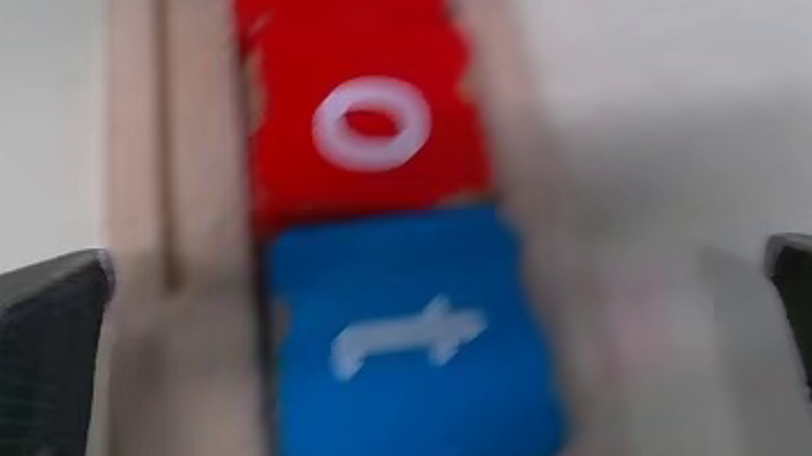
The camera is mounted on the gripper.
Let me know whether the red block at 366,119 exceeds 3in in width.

no

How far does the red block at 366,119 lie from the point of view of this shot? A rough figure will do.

roughly 0.11m

